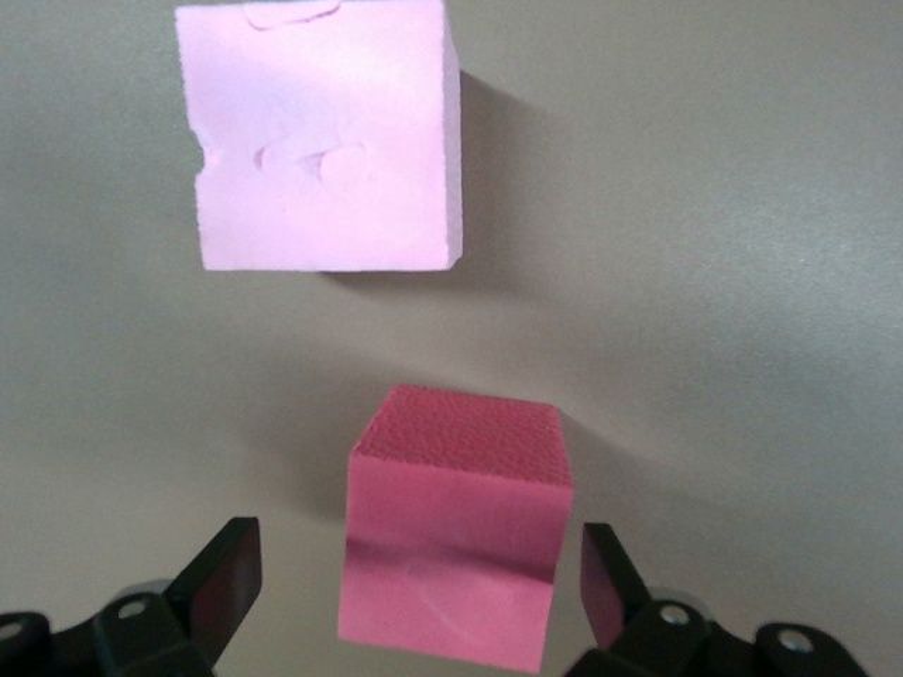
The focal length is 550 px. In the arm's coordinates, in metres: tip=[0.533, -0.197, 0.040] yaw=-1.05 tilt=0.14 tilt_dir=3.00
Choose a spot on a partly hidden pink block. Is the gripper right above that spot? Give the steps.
Partly hidden pink block: at (462, 490)
Where the gripper would land: (421, 551)
Offset right in the image ≈ 0.014 m
Offset up in the image ≈ 0.028 m
Image right, in the arm's axes = (cos(yaw), sin(yaw)) = (cos(-1.05), sin(-1.05)) = (0.498, -0.867)
Image up, in the arm's axes = (-sin(yaw), cos(yaw)) = (0.867, 0.498)
Move = offset right · image right + offset up · image up = 0.014 · (0.498, -0.867) + 0.028 · (0.867, 0.498) = (0.031, 0.002) m
Target = tip + move = (0.533, -0.197) + (0.031, 0.002) = (0.564, -0.195) m
Distance to move = √(0.031² + 0.002²) = 0.031 m
Lined up (within 0.02 m)? 0.031 ≥ 0.02, so no
